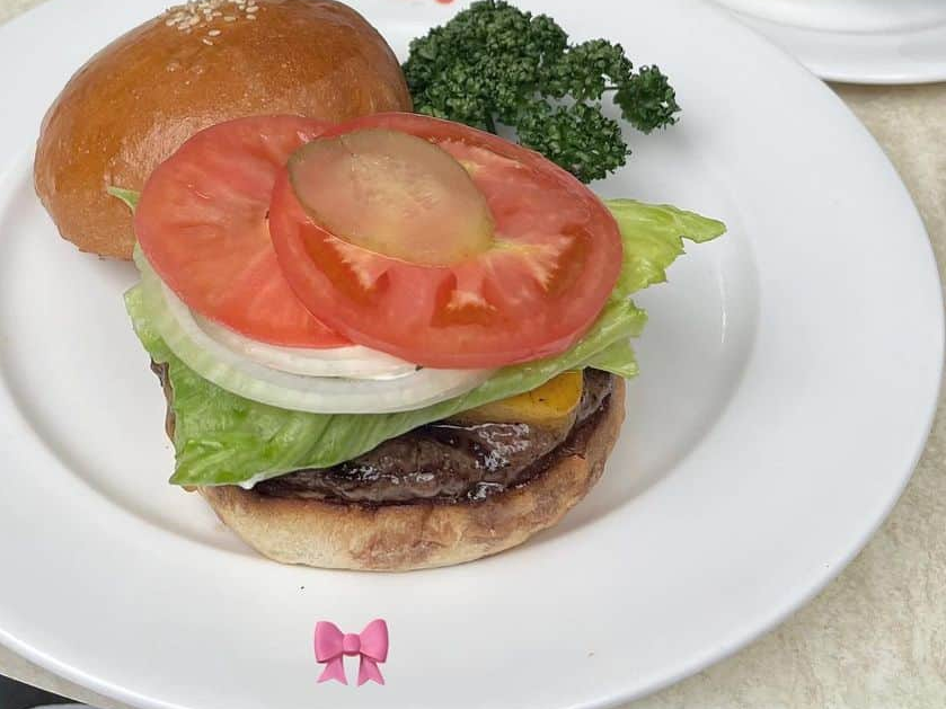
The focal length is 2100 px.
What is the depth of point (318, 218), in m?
0.50
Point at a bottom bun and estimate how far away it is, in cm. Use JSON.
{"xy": [423, 520], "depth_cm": 49.5}
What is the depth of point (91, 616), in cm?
48.2
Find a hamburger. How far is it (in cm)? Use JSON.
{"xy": [351, 283], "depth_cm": 49.0}
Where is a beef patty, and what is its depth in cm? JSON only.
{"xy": [444, 461], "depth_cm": 49.9}
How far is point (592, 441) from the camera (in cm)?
51.2
